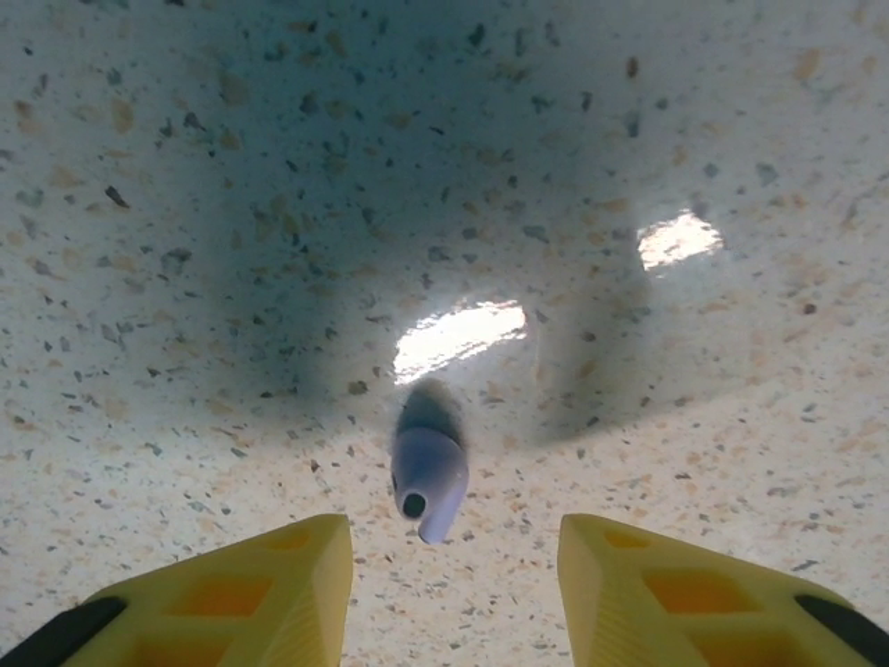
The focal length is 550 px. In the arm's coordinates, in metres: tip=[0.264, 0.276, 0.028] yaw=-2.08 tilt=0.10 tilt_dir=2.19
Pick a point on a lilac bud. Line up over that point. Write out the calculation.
Lilac bud: pixel (428, 480)
Spot straight below the gripper: (456, 498)
Gap right in the picture ≈ -0.005 m
Gap up in the picture ≈ 0.006 m
Picture right, in the arm's axes = (cos(yaw), sin(yaw)) = (cos(-2.08), sin(-2.08)) = (-0.487, -0.873)
Picture up, in the arm's axes = (-sin(yaw), cos(yaw)) = (0.873, -0.487)
Move = gap right × picture right + gap up × picture up = -0.005 × (-0.487, -0.873) + 0.006 × (0.873, -0.487) = (0.008, 0.001) m
Goal = tip + move = (0.264, 0.276) + (0.008, 0.001) = (0.272, 0.277) m
Length of the move = √(0.008² + 0.001²) = 0.008 m
Lined up before moving (within 0.02 m)? 0.008 < 0.02, so yes
